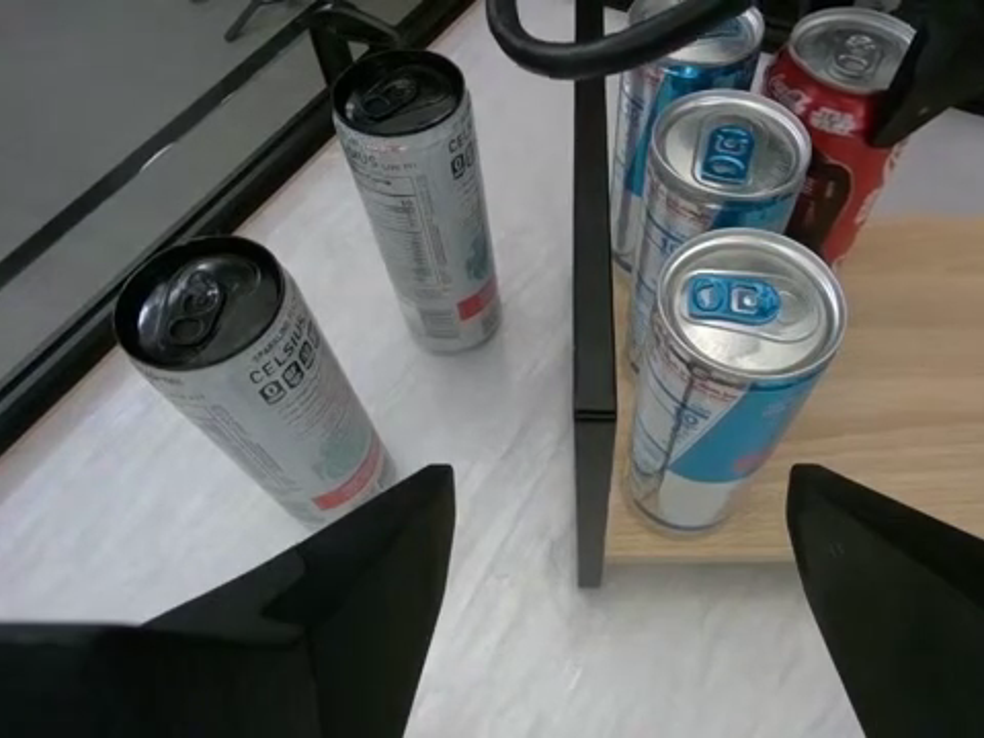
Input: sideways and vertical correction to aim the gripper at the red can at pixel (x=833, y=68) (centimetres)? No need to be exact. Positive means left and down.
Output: (-9, -8)
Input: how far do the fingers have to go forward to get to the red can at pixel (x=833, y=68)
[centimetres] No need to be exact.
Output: 18
